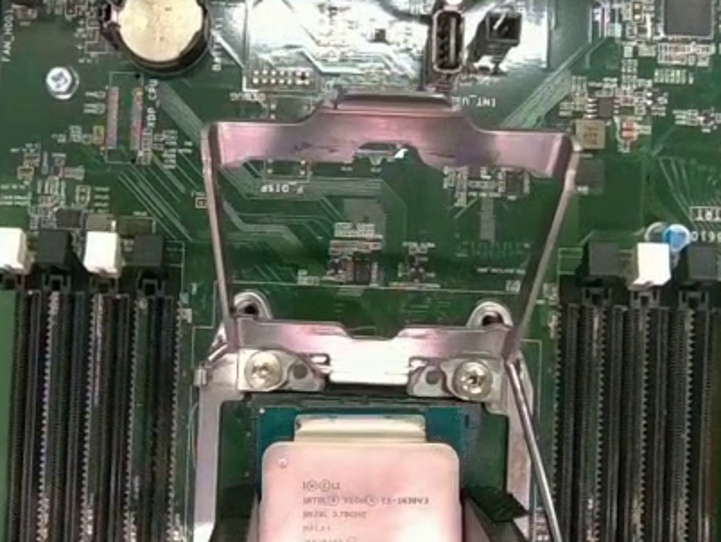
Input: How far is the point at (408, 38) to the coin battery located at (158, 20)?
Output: Approx. 5.8cm
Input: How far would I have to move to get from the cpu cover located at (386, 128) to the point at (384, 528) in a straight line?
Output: Approx. 8.9cm
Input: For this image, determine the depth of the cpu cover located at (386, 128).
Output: Approx. 16.4cm
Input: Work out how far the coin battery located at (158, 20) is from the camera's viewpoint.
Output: Approx. 15.7cm
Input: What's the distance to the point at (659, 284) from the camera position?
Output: Approx. 14.9cm
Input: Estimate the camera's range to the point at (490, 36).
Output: Approx. 15.9cm
